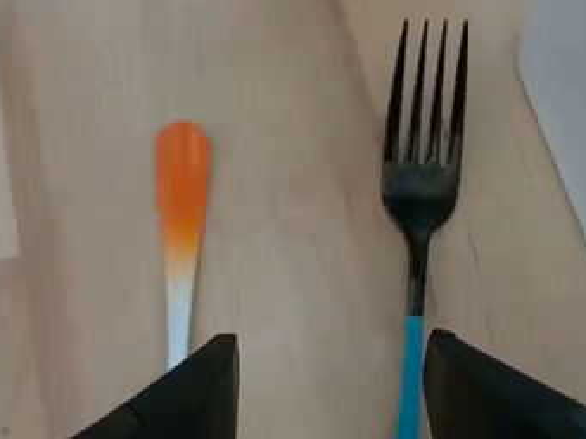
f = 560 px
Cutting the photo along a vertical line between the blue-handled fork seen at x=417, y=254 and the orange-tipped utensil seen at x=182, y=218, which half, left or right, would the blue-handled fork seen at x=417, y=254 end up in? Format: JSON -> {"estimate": "right"}
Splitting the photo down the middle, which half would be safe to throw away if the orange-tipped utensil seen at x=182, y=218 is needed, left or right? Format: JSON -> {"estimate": "right"}
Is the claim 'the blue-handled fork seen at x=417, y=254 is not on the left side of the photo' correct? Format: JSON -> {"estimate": "yes"}
